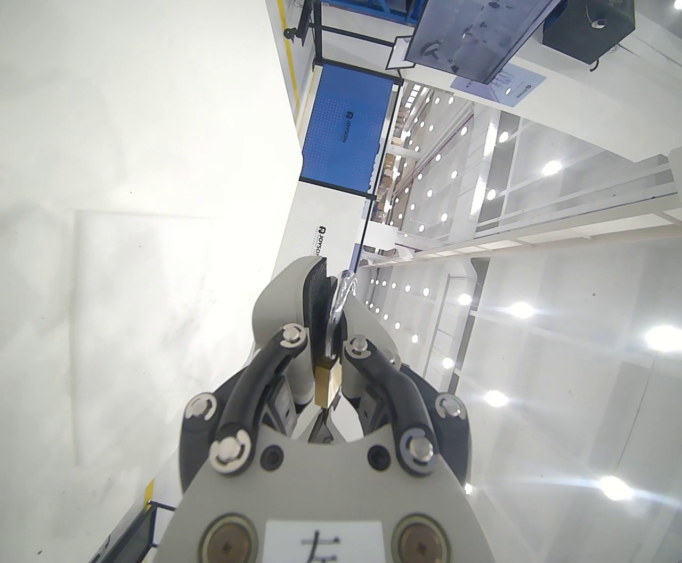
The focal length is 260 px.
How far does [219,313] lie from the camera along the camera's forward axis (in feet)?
1.27

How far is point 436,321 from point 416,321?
0.80m

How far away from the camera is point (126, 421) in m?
0.23

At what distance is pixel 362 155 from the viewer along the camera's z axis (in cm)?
314.0

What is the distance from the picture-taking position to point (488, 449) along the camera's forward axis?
5.79 metres

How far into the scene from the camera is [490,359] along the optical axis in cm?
619.8

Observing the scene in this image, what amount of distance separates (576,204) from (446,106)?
14.901ft

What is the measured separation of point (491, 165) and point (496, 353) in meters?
4.79

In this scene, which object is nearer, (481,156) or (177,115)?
(177,115)

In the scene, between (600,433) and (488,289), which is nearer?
(600,433)

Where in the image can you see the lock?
[325, 384]

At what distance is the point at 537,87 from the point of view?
2.33 meters

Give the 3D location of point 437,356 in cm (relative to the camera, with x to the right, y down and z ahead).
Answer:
(316.3, 224.3, 752.3)

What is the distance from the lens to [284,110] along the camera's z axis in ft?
1.37

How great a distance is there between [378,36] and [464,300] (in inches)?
254.26

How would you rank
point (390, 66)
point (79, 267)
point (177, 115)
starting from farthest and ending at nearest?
point (390, 66) > point (177, 115) > point (79, 267)

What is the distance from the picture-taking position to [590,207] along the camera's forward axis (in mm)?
4456

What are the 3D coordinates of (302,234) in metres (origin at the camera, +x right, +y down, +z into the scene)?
(-0.369, -0.593, 3.244)
